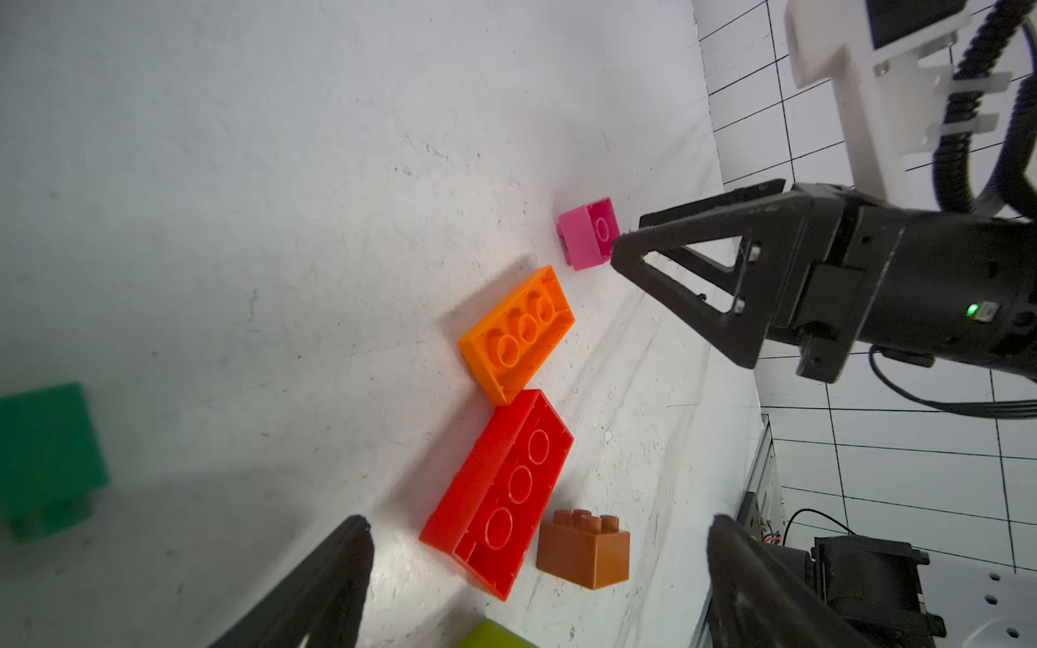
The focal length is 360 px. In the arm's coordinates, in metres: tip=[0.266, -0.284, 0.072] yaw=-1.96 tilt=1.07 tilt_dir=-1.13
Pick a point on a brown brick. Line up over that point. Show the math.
Brown brick: pixel (584, 549)
Spot straight below the gripper: (418, 501)
Offset right in the picture ≈ 0.068 m
Offset up in the picture ≈ -0.025 m
Picture right, in the arm's axes = (cos(yaw), sin(yaw)) = (cos(-1.96), sin(-1.96)) = (-0.379, -0.925)
Picture up, in the arm's axes = (-sin(yaw), cos(yaw)) = (0.925, -0.379)
Move = offset right × picture right + offset up × picture up = 0.068 × (-0.379, -0.925) + (-0.025) × (0.925, -0.379) = (-0.049, -0.053) m
Goal = tip + move = (0.266, -0.284) + (-0.049, -0.053) = (0.217, -0.337) m
Length of the move = √((-0.049)² + (-0.053)²) = 0.072 m
Lined up to begin with (within 0.02 m)? 0.072 ≥ 0.02, so no
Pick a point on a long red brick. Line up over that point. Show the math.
Long red brick: pixel (500, 492)
Spot straight below the gripper: (418, 501)
Offset right in the picture ≈ 0.023 m
Offset up in the picture ≈ 0.002 m
Picture right, in the arm's axes = (cos(yaw), sin(yaw)) = (cos(-1.96), sin(-1.96)) = (-0.379, -0.925)
Picture up, in the arm's axes = (-sin(yaw), cos(yaw)) = (0.925, -0.379)
Move = offset right × picture right + offset up × picture up = 0.023 × (-0.379, -0.925) + 0.002 × (0.925, -0.379) = (-0.007, -0.022) m
Goal = tip + move = (0.266, -0.284) + (-0.007, -0.022) = (0.259, -0.306) m
Length of the move = √((-0.007)² + (-0.022)²) = 0.023 m
Lined up to begin with (within 0.02 m)? 0.023 ≥ 0.02, so no
